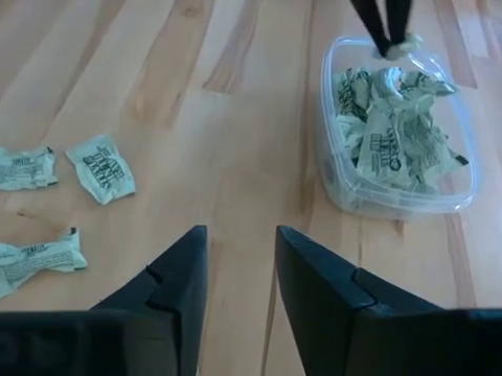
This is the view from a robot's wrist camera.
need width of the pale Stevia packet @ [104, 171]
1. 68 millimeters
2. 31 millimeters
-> 2. 31 millimeters
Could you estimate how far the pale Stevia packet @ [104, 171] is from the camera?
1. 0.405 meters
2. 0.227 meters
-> 2. 0.227 meters
